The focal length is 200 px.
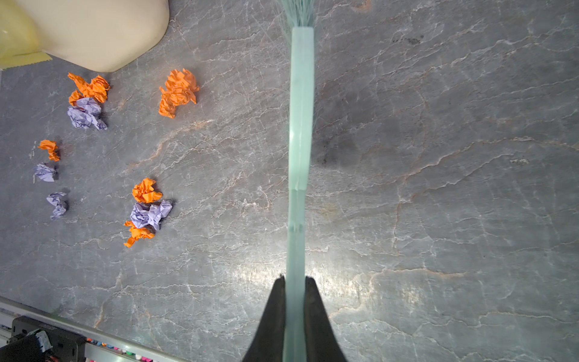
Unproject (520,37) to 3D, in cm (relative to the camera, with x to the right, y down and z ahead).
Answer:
(20.0, -11.3, 17.8)

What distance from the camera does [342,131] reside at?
0.725 feet

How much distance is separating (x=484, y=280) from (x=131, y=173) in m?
0.454

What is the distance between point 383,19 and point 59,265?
619 mm

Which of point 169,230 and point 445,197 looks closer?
point 445,197

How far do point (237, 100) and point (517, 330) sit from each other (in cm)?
34.9

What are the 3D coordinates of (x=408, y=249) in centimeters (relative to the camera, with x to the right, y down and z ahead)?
(11.2, 6.7, 19.6)

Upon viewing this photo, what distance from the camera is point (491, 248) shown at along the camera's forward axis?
0.177 meters

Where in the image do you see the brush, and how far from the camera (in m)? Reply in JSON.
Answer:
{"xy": [301, 125], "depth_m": 0.085}

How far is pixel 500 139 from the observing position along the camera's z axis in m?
0.179

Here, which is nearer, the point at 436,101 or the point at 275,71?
the point at 436,101

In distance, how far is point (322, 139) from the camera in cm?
22.7

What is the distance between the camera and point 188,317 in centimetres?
27.1

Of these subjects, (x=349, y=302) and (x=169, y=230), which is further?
(x=169, y=230)

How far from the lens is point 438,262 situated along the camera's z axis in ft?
0.618

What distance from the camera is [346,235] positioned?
214 mm

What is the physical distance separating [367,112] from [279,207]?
0.137 m

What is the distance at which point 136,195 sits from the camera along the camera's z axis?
11.39 inches
